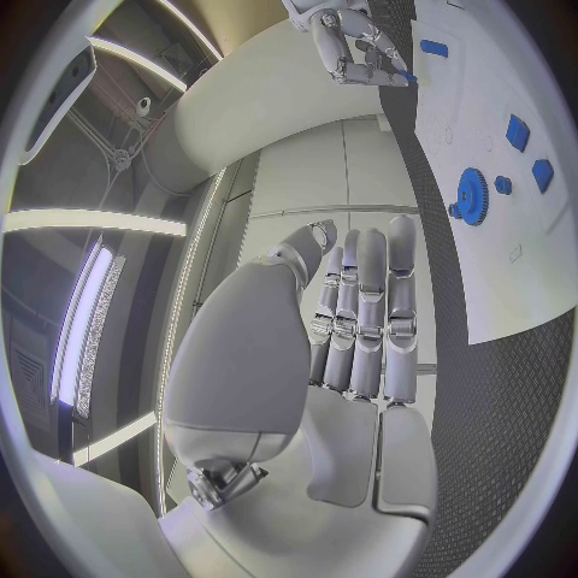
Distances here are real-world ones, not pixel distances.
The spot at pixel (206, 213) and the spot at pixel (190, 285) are 0.71 m apart.
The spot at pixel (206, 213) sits 1.69 m from the camera.
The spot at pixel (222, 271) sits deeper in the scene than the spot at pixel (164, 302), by 0.44 m.
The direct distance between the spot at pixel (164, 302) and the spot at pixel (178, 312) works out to 0.23 m.
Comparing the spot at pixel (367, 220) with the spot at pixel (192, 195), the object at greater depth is the spot at pixel (192, 195).
